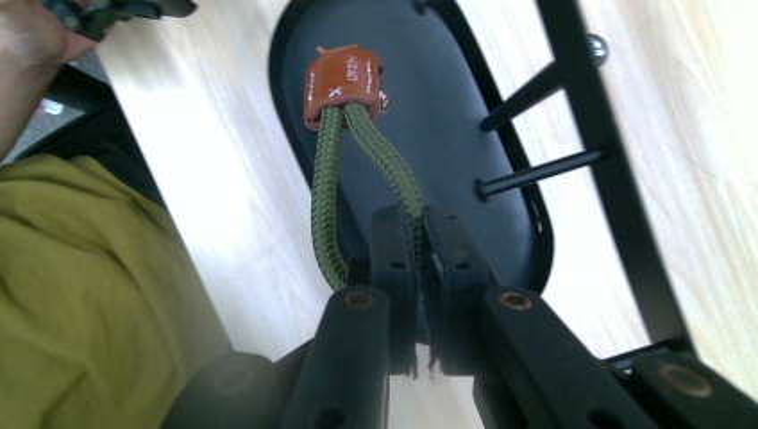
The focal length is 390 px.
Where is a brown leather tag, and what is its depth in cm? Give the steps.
Location: (344, 72)
Endpoints: (305, 90), (378, 83)
Apparent span = sqrt((378 - 305)^2 + (90 - 83)^2) = 73 px
Physical span ≈ 3.0 cm
Distance from the camera = focal length * physical span / apparent span = 390 * 3.0 / 73 = 16.0 cm
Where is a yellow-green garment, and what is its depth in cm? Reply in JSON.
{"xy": [111, 333], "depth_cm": 36.5}
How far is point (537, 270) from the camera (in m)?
0.304
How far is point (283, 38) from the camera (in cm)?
29.6
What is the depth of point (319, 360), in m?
0.057
